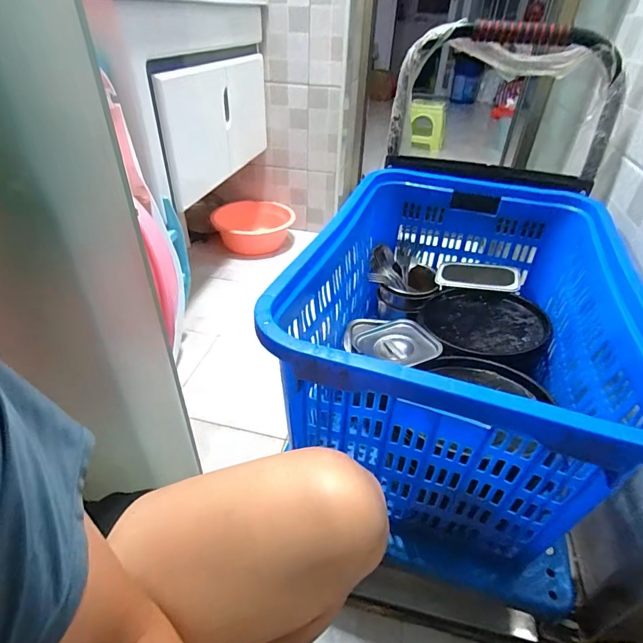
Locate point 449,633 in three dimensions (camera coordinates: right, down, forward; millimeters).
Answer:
(207, 506, 654)

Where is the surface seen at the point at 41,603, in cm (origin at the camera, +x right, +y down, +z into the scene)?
(-15.0, 15.1, 21.5)

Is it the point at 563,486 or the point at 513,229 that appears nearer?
the point at 563,486

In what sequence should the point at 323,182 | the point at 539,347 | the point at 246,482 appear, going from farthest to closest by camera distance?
the point at 323,182, the point at 539,347, the point at 246,482

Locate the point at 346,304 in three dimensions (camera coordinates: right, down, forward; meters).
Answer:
(0.045, -0.031, 0.739)

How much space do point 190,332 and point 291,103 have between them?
89.8cm

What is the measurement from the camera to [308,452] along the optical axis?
0.39 metres

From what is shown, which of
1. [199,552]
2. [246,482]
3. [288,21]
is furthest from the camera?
[288,21]

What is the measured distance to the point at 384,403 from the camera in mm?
466

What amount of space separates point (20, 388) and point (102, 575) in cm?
13.9

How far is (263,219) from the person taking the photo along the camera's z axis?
1.57 m

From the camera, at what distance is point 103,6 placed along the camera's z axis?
29.55 inches

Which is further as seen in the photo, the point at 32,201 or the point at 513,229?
the point at 513,229

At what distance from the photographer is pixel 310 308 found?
59.3 centimetres

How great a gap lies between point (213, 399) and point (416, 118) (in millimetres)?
2278

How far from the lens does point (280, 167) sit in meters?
1.59

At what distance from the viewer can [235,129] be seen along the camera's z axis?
4.048ft

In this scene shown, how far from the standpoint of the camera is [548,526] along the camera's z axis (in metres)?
0.48

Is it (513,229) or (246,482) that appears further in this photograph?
(513,229)

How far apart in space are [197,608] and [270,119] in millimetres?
1517

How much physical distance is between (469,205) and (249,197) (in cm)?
104.8

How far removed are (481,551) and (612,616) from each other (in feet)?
0.71

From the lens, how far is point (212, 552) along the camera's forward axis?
13.30 inches
